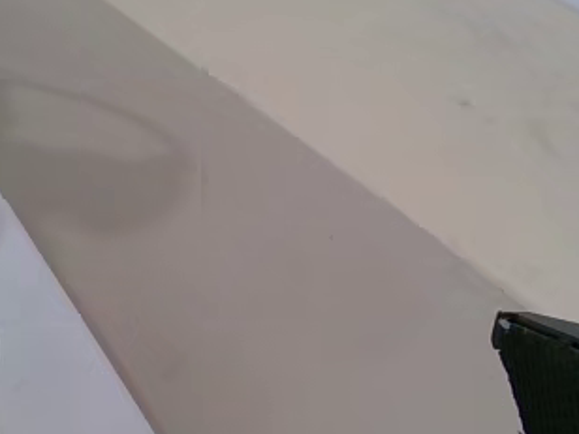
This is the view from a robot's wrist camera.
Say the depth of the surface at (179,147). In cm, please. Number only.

36.1

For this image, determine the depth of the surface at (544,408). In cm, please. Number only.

9.3

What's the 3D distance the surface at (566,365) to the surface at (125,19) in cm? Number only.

42.4

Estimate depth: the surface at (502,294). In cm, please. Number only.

34.4

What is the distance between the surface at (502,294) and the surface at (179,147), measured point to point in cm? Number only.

16.5

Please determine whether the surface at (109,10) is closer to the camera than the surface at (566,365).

No

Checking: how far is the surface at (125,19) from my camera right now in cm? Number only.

46.5

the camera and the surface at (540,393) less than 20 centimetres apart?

Yes

